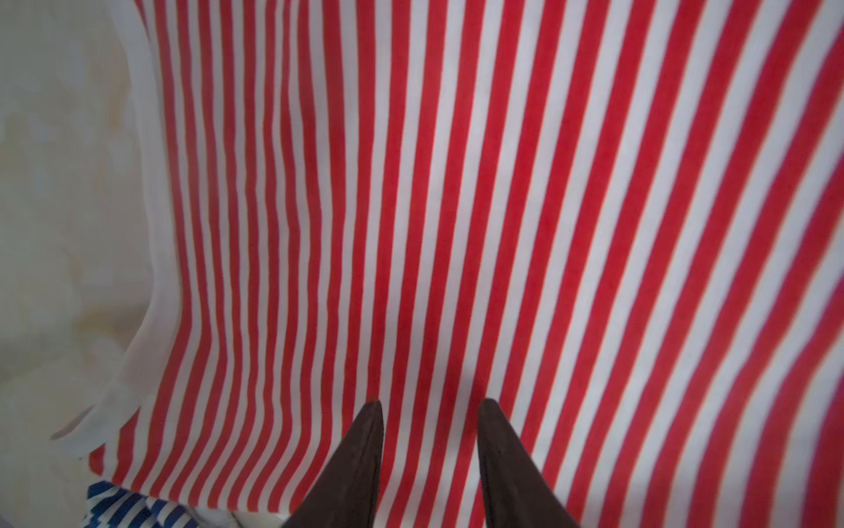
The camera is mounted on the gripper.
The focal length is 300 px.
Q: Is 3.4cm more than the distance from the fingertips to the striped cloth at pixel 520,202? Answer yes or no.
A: No
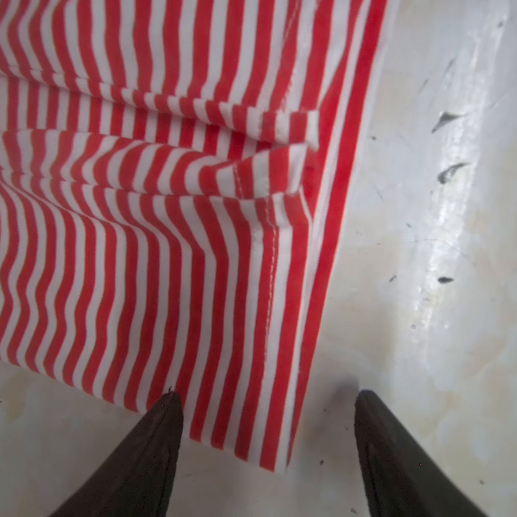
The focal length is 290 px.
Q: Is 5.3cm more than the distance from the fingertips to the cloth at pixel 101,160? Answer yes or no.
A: No
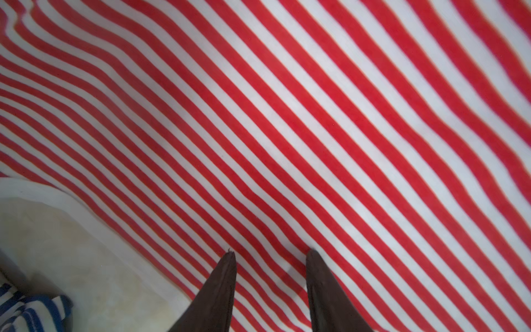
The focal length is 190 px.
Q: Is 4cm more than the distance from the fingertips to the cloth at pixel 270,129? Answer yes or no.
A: No
